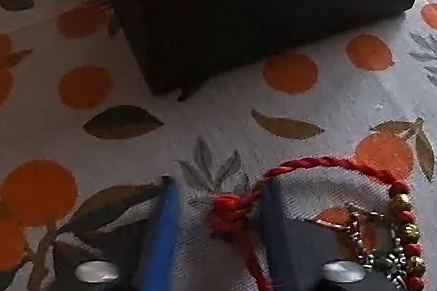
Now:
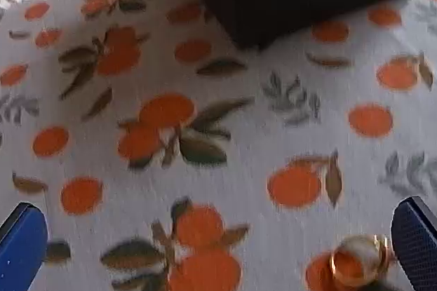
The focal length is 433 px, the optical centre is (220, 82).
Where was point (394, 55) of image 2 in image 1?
[382, 118]
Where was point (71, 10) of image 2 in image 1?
out of view
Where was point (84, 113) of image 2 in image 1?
out of view
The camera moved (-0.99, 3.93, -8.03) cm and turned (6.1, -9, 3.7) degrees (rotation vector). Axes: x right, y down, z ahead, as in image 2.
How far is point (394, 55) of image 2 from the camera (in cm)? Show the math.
Same point in image 1: (382, 118)
Lens distortion: too large to triangulate
Depth by eye ≈ 21.9 cm
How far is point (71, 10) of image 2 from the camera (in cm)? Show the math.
Same point in image 1: out of view, so can't triangulate
Depth by eye ≈ 29.7 cm
